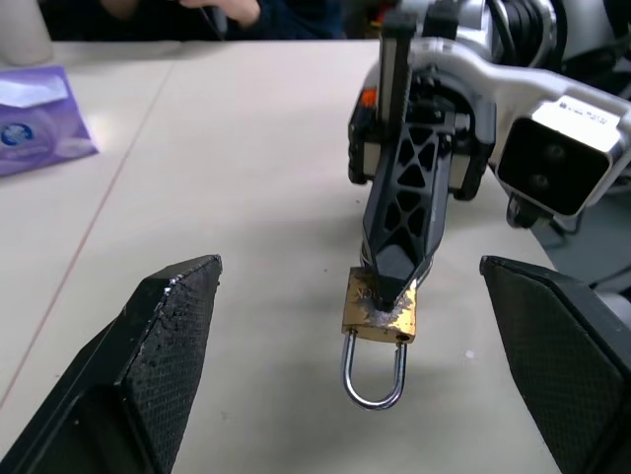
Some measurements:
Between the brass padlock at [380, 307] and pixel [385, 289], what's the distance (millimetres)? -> I'd say 7mm.
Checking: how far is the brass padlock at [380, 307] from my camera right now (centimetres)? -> Roughly 12.7cm.
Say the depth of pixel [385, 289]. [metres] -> About 0.125m.
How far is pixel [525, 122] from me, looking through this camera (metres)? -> Roughly 0.157m from the viewpoint.
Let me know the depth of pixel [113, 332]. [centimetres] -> Depth: 6.4cm.
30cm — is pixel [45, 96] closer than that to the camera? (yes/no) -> no
